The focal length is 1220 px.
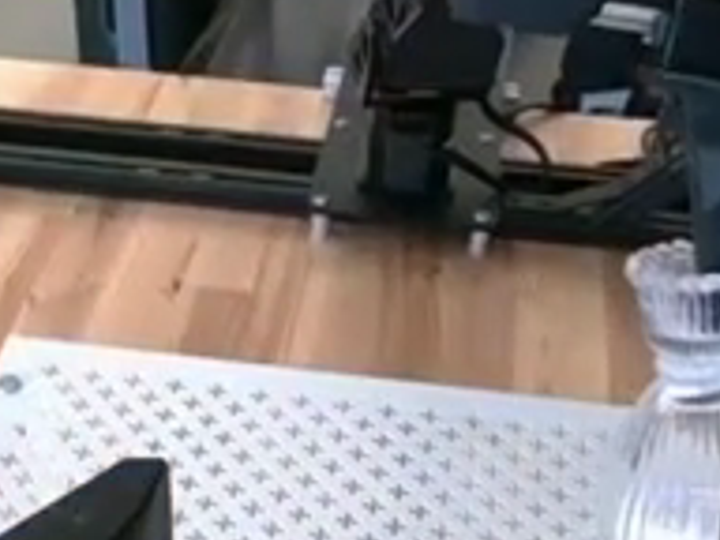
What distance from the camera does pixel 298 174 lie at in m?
0.875

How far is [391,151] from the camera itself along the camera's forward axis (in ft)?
2.669

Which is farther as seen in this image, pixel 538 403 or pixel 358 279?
pixel 358 279

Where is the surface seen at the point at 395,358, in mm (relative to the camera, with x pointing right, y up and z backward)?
(21, -53, -722)

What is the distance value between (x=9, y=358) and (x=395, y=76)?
38.8cm

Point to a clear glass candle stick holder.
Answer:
(680, 410)

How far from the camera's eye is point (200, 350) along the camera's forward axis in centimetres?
71.6

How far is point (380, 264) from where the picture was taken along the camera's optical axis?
2.614 ft

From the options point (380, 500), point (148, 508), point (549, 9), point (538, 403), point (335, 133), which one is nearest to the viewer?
point (148, 508)

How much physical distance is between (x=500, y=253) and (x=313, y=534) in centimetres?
44.0

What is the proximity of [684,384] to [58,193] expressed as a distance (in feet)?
1.946

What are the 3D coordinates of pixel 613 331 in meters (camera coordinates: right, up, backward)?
(0.156, -0.039, -0.753)

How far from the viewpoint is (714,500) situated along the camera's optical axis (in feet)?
1.096

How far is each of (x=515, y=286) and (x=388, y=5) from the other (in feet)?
0.646

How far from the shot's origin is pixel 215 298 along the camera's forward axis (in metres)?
0.758

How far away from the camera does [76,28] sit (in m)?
2.741

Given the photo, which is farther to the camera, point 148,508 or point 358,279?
point 358,279

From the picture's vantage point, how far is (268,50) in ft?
8.654
